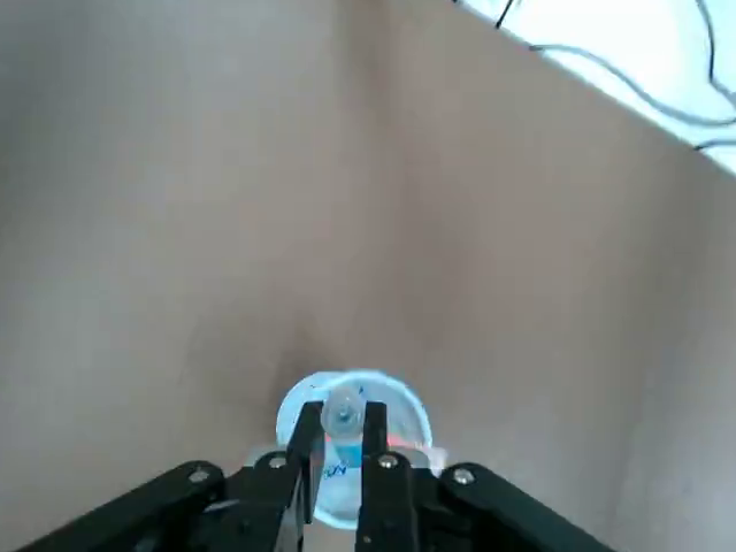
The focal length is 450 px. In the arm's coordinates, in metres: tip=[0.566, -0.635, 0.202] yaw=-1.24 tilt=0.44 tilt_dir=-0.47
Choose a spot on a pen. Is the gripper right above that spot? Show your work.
Pen: at (343, 414)
Spot straight below the gripper: (346, 427)
Offset right in the picture ~ -0.002 m
Offset up in the picture ~ 0.005 m
Picture right, in the arm's axes = (cos(yaw), sin(yaw)) = (cos(-1.24), sin(-1.24)) = (0.325, -0.946)
Picture up, in the arm's axes = (-sin(yaw), cos(yaw)) = (0.946, 0.325)
Move = offset right * picture right + offset up * picture up = -0.002 * (0.325, -0.946) + 0.005 * (0.946, 0.325) = (0.004, 0.004) m
New position = tip + move = (0.566, -0.635) + (0.004, 0.004) = (0.570, -0.631) m
Distance to move = sqrt(0.004**2 + 0.004**2) = 0.006 m
Lined up (within 0.02 m)? 0.006 < 0.02, so yes
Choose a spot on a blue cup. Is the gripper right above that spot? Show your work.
Blue cup: at (409, 421)
Spot straight below the gripper: (346, 427)
Offset right in the picture ~ 0.045 m
Offset up in the picture ~ -0.006 m
Picture right, in the arm's axes = (cos(yaw), sin(yaw)) = (cos(-1.24), sin(-1.24)) = (0.325, -0.946)
Picture up, in the arm's axes = (-sin(yaw), cos(yaw)) = (0.946, 0.325)
Move = offset right * picture right + offset up * picture up = 0.045 * (0.325, -0.946) + (-0.006) * (0.946, 0.325) = (0.009, -0.045) m
New position = tip + move = (0.566, -0.635) + (0.009, -0.045) = (0.575, -0.680) m
Distance to move = sqrt(0.009**2 + (-0.045)**2) = 0.046 m
Lined up (within 0.02 m)? 0.046 >= 0.02, so no
